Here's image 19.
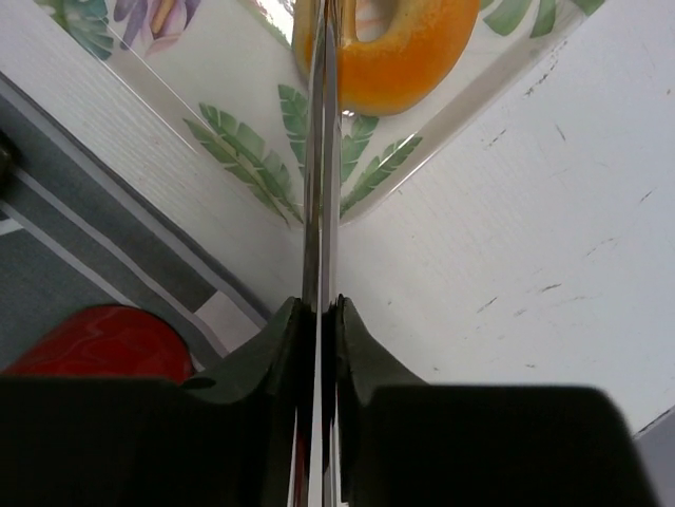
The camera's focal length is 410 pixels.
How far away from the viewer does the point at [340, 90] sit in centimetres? 18.0
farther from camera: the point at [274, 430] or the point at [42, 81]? point at [42, 81]
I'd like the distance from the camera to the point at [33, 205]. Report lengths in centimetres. 20.5
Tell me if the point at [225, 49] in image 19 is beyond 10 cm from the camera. yes
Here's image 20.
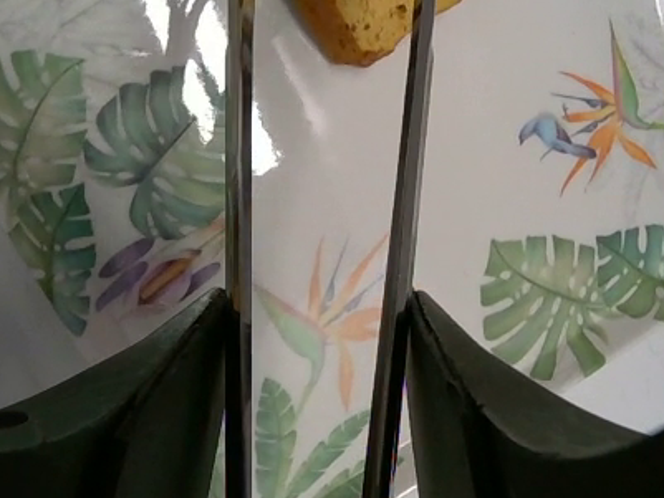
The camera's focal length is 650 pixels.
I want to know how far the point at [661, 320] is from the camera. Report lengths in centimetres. 31.6
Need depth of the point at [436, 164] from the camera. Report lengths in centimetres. 26.9
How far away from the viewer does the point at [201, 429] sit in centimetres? 11.6
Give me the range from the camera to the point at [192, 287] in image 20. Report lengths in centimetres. 24.7
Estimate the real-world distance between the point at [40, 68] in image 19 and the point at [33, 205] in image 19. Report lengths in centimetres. 6.5
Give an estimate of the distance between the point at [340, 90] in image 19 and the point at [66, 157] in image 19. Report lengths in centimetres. 13.2
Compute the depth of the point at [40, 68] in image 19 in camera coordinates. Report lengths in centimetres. 19.0
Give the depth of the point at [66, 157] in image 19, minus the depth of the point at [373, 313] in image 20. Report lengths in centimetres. -8.2
